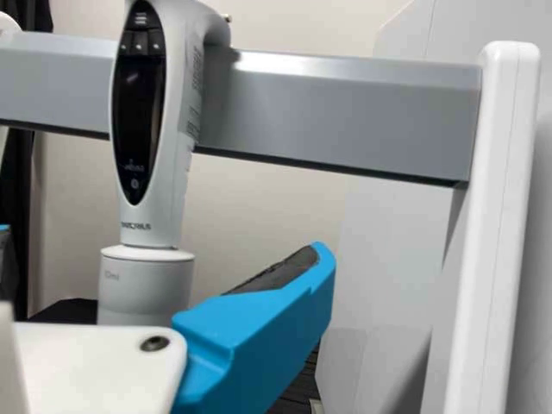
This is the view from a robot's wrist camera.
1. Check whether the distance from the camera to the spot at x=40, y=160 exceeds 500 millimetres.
Yes.
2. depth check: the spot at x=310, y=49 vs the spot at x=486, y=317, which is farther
I'd go with the spot at x=310, y=49.
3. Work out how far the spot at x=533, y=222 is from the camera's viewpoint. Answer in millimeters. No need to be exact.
That's 176 millimetres.
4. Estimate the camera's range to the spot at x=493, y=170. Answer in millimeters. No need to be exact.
About 149 millimetres.
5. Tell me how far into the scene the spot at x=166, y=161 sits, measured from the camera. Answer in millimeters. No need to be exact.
Estimated at 154 millimetres.
